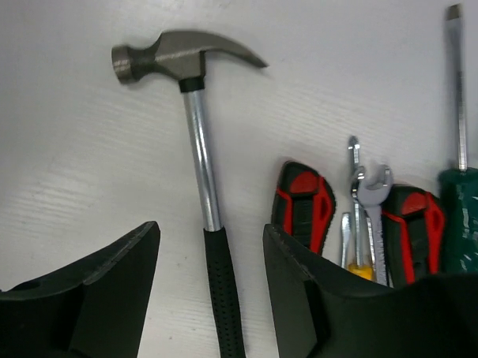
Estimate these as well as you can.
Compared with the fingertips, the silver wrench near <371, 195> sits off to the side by 10.4 cm right.
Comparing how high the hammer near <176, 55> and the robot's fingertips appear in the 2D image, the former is higher.
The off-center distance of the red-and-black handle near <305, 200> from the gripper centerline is 5.7 cm right.
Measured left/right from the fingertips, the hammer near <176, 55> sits 1.9 cm left.
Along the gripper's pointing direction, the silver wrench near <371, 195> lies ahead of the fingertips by 4.7 cm.
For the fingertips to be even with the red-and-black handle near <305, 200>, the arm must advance 3.7 cm.
